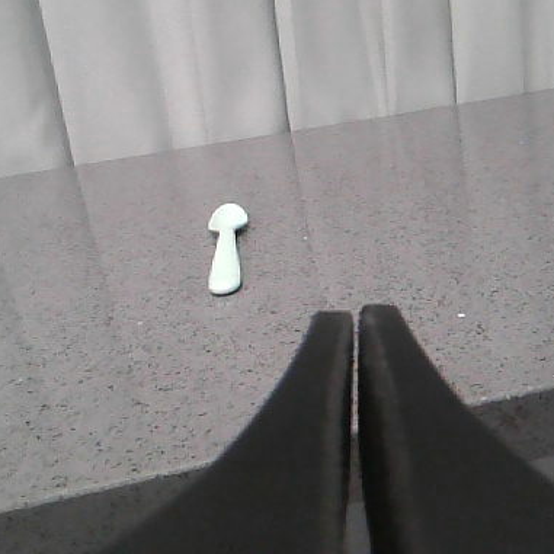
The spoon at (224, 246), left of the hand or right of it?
left
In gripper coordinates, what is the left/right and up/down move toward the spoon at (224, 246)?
left by 90mm and down by 179mm
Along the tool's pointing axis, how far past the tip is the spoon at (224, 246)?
389mm
